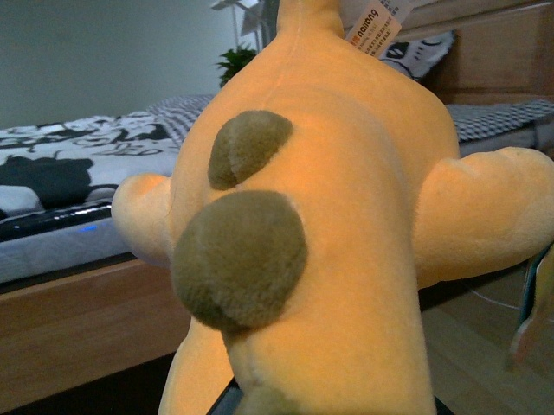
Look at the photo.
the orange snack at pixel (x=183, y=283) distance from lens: no orange snack visible
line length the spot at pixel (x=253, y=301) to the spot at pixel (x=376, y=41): 16.6 centimeters
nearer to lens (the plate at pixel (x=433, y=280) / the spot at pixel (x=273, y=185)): not found
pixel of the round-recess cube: no round-recess cube visible
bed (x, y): (x=61, y=256)
